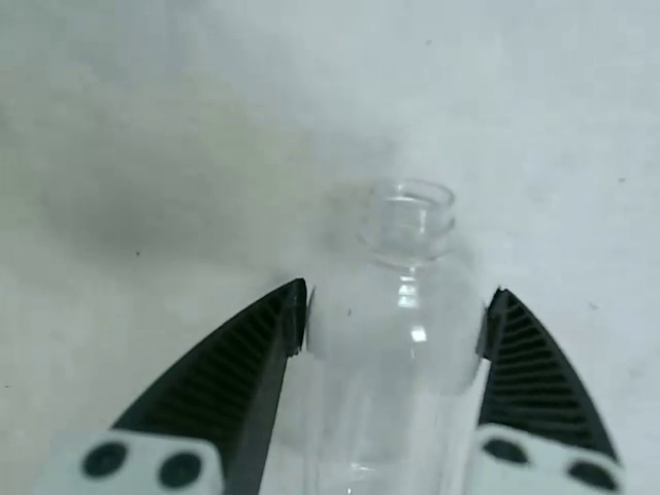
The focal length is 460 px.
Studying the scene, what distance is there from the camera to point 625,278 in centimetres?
13.1

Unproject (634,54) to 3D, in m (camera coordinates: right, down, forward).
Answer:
(0.069, -0.045, 0.109)

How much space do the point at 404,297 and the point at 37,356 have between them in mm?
116

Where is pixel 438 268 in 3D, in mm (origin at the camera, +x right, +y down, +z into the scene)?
(28, 6, 129)

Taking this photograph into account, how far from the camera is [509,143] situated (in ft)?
0.38

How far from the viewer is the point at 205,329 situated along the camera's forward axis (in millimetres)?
140

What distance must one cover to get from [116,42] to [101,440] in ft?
0.29

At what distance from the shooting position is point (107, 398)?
0.498ft

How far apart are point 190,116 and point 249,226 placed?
0.104 feet

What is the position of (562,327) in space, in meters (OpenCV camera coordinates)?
(0.066, 0.023, 0.138)

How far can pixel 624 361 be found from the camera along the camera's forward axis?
14.2 centimetres

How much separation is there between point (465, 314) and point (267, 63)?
86mm

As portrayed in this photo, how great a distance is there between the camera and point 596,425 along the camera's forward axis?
0.08 meters

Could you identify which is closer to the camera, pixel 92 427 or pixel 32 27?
pixel 32 27

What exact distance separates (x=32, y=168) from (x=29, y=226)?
17 millimetres

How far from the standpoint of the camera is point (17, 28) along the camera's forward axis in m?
0.11

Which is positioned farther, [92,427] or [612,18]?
[92,427]

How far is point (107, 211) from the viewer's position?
0.414 feet

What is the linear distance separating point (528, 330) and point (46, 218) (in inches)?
5.09

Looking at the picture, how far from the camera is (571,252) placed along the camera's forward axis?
0.13m

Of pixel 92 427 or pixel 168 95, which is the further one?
pixel 92 427
